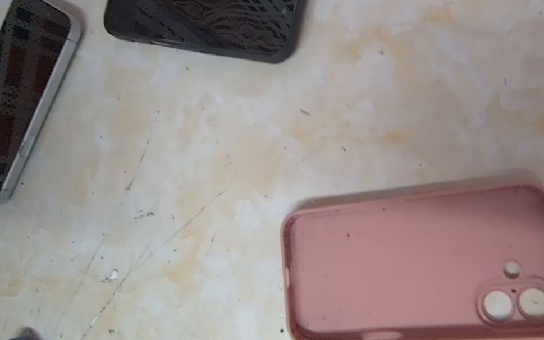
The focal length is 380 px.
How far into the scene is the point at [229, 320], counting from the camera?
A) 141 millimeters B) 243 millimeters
B) 243 millimeters
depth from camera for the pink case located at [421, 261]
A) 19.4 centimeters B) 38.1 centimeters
A) 19.4 centimeters
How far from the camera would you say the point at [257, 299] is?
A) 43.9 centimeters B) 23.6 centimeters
B) 23.6 centimeters
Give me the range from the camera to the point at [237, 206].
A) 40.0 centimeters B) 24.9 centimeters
B) 24.9 centimeters
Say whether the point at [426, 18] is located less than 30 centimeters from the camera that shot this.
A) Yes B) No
A) Yes
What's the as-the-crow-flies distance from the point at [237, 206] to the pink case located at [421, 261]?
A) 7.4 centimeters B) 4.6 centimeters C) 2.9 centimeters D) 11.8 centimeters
D) 11.8 centimeters
